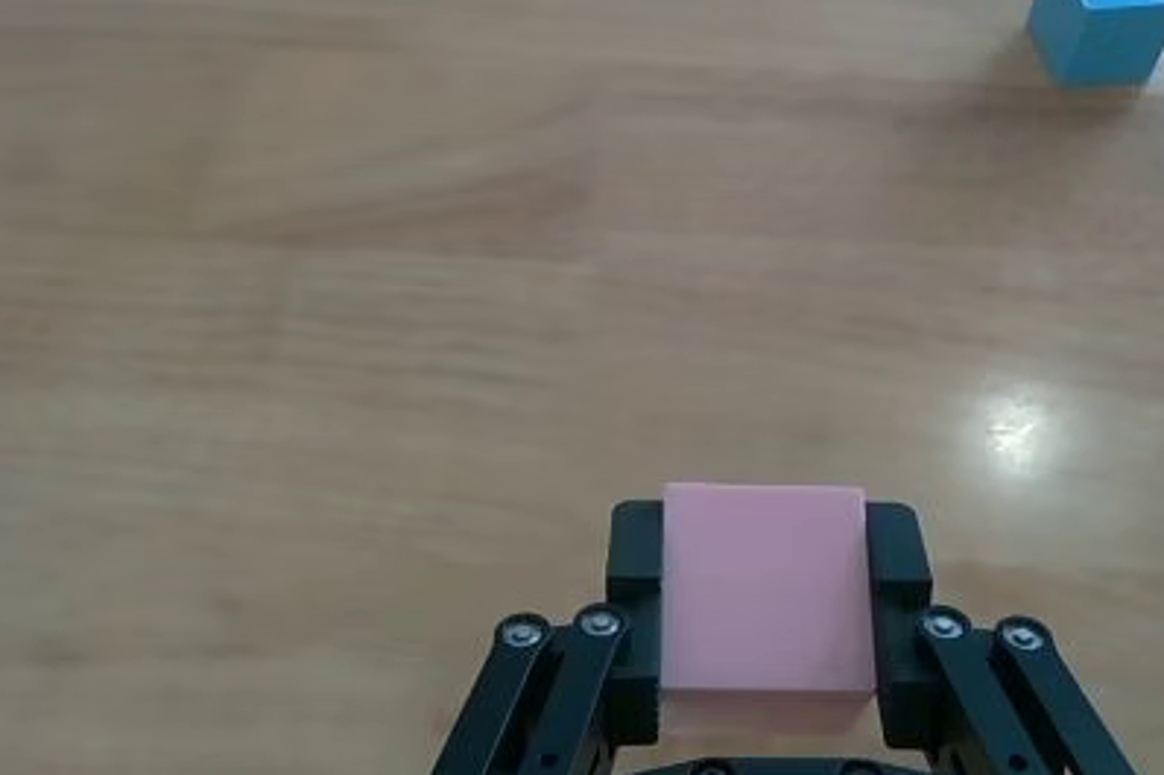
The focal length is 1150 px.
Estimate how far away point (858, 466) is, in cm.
26.1
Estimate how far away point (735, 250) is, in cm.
29.9
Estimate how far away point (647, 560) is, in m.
0.158
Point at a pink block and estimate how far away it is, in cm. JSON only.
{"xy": [767, 612], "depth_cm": 15.6}
